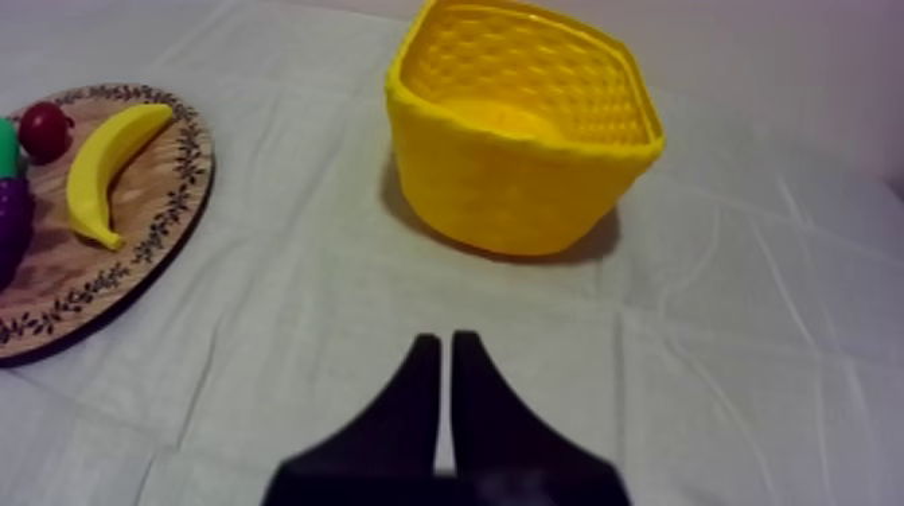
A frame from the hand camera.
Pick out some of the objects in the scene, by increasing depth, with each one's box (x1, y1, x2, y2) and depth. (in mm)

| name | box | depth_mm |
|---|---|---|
| round wooden tray | [0, 83, 214, 366] | 263 |
| yellow banana | [66, 104, 172, 250] | 312 |
| red cherry tomato | [19, 102, 73, 163] | 316 |
| yellow basket | [386, 0, 665, 256] | 467 |

